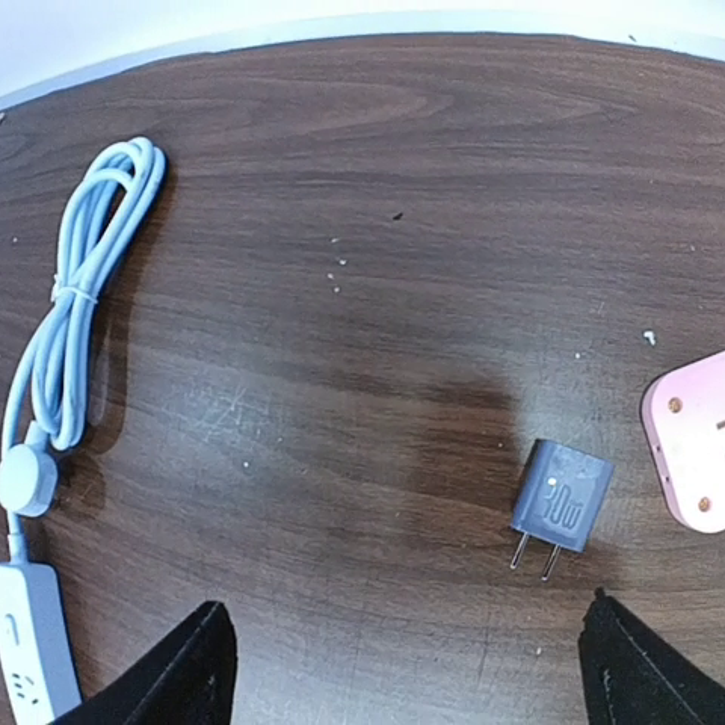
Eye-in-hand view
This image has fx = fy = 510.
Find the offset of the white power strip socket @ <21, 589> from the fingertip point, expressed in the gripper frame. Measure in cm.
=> Left by 20.5 centimeters, down by 10.8 centimeters and forward by 7.4 centimeters.
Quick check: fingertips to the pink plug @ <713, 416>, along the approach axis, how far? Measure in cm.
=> 8.4 centimeters.
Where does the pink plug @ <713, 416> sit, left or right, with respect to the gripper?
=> Right.
